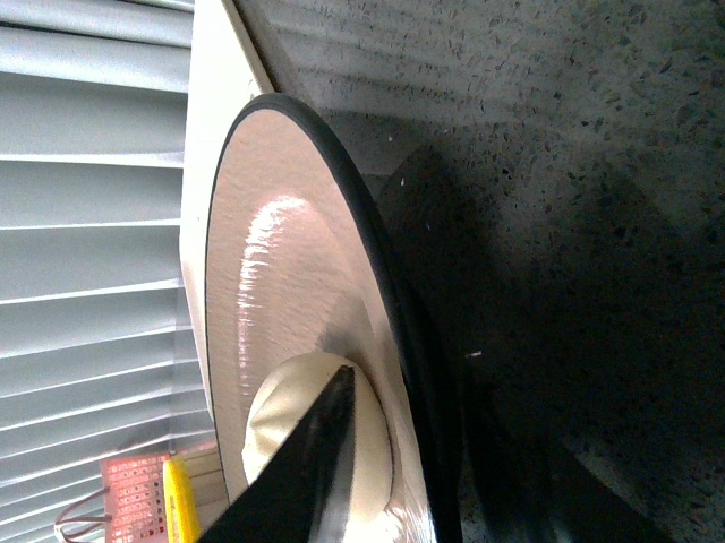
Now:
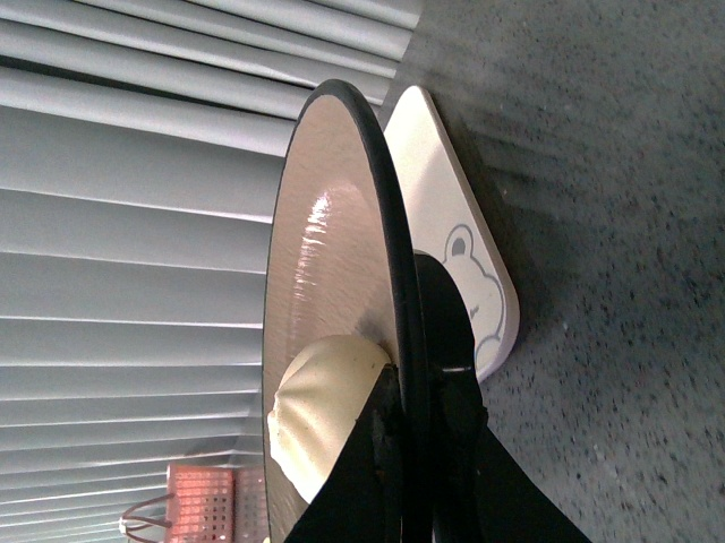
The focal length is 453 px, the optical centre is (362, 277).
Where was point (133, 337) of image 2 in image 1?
[11, 322]
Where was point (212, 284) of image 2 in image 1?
[84, 246]
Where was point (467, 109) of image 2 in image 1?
out of view
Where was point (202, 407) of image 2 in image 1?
[117, 391]
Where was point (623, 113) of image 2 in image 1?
out of view
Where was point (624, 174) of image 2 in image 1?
out of view
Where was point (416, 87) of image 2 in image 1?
out of view
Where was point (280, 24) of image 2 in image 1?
out of view
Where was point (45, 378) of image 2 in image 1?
out of view
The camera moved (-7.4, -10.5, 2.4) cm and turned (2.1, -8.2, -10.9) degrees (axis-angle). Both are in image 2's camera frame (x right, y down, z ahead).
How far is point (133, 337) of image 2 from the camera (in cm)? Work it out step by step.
Match in image 1: (11, 322)
Lens distortion: small
With the camera's turn undone = (11, 322) rotated by (-2.1, 8.2, 10.9) degrees = (101, 278)
Shift in y = 278 - 337 = -59 px
Pixels from centre = 278 - 277 = 1 px
Depth = (focal length * move down - pixels from centre * move ahead) / shift = (453 * (-10.5) - 1 * 2.4) / (-59) = (-4756.5 - 2.4) / (-59) = -4758.9 / (-59) = 80.7 cm
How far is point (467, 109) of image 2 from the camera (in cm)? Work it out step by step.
Match in image 1: out of view, so can't triangulate
Depth by eye: about 32.3 cm
